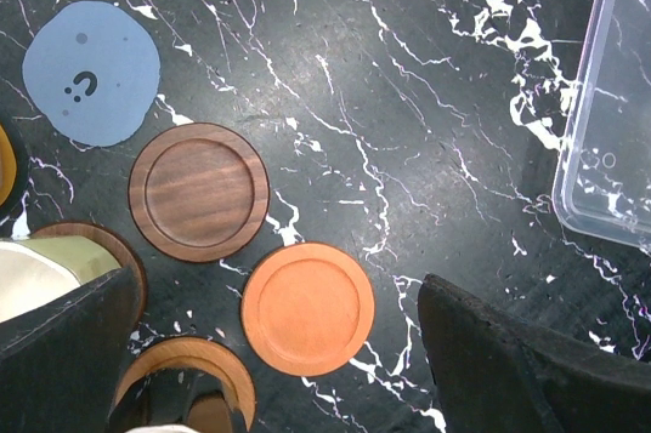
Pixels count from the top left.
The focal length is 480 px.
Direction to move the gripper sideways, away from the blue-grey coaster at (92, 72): right.
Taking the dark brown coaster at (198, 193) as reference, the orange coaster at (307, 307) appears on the right side in the photo.
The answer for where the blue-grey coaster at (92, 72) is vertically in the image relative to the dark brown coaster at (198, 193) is up.
